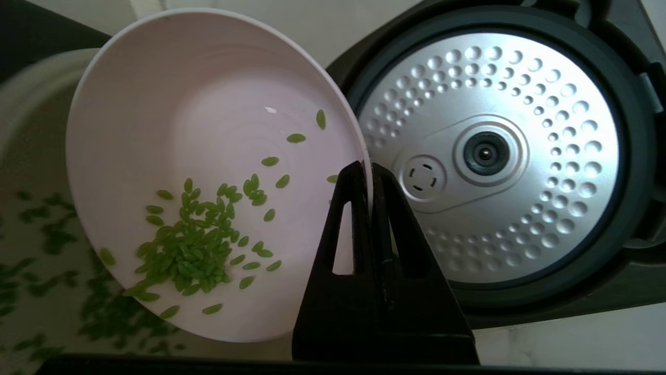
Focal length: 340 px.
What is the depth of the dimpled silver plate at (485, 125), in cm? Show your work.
Actual span ≈ 18.3 cm
Endpoints: (433, 43), (567, 253)
Span in pixels = √((567 - 433)² + (253 - 43)²) = 249 px
Distance = focal length × actual span / span in pixels = 340 × 18.3 / 249 = 25.0 cm
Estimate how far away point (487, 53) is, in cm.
24.0
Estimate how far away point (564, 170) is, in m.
0.24
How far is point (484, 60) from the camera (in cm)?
24.1
